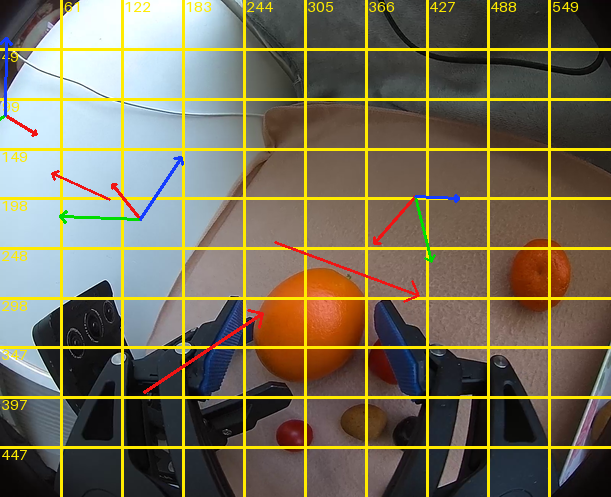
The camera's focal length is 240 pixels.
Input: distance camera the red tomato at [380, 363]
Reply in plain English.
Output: About 115 millimeters.
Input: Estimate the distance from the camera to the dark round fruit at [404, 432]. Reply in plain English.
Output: Roughly 89 millimeters.
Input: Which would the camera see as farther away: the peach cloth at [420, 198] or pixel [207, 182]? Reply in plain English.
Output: Pixel [207, 182] is the farther one.
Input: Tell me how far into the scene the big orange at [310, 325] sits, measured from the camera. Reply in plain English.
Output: I'd estimate 112 millimeters.
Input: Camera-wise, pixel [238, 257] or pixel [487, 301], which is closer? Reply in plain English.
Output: That's pixel [487, 301].
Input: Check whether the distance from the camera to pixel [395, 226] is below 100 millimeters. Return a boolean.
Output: False
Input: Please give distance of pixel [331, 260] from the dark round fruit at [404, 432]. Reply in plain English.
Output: 135 millimeters
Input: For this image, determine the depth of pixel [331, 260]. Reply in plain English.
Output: 184 millimeters.
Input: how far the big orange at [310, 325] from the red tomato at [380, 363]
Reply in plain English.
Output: About 48 millimeters, straight-line.
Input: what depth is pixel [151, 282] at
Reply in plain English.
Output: 265 millimeters, roughly.
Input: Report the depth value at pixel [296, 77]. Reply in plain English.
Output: Somewhere near 251 millimeters.
